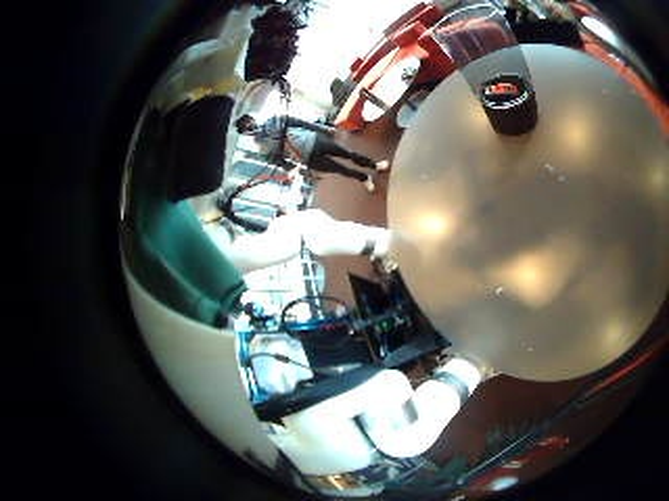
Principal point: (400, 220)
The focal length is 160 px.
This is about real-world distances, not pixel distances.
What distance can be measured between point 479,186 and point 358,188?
7.003ft

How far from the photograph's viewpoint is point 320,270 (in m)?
3.002

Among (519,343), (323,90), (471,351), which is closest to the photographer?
(519,343)

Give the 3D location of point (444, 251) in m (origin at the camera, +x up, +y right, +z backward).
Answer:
(-0.073, 0.100, -0.358)

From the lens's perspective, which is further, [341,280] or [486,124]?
[341,280]

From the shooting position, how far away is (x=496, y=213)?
288 mm

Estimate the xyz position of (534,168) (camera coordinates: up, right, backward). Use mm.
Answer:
(104, 261, -241)

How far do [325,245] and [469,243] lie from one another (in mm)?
339

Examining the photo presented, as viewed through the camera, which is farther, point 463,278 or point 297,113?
point 297,113

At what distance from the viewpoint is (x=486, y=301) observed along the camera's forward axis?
268 mm

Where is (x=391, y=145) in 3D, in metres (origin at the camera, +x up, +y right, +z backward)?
(0.959, -0.125, -1.866)

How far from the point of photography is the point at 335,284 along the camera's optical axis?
8.042 feet

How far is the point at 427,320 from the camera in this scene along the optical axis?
412 millimetres

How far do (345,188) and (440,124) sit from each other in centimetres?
242.5

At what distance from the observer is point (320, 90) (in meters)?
3.127

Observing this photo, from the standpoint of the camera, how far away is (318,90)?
3.095m

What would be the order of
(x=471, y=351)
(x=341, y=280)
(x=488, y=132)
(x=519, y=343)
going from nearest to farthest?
(x=519, y=343) → (x=471, y=351) → (x=488, y=132) → (x=341, y=280)

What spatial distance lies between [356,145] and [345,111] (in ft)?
2.077

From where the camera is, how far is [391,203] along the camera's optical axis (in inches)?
20.37

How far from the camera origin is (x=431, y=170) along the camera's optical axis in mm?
423

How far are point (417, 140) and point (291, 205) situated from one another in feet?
15.642

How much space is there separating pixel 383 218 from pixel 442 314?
1453 millimetres

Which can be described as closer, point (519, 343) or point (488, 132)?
point (519, 343)
